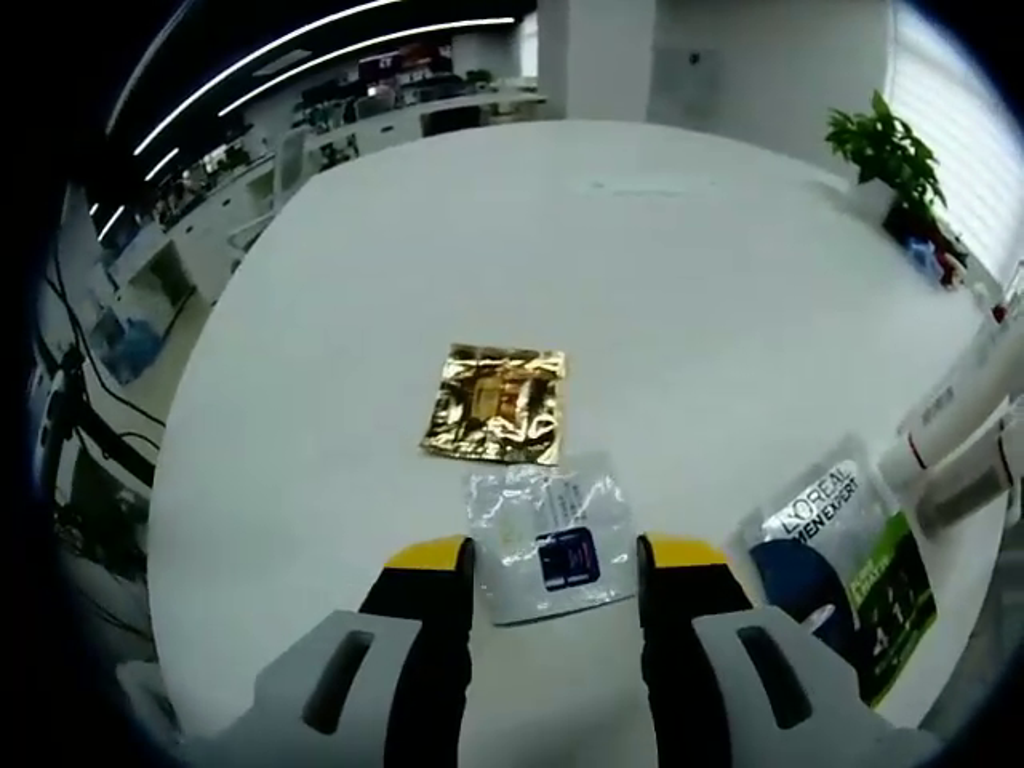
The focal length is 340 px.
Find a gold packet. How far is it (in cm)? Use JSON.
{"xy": [496, 408], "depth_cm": 16.0}
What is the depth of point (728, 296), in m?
0.214
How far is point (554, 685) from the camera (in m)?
0.089
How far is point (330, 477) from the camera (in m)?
0.137
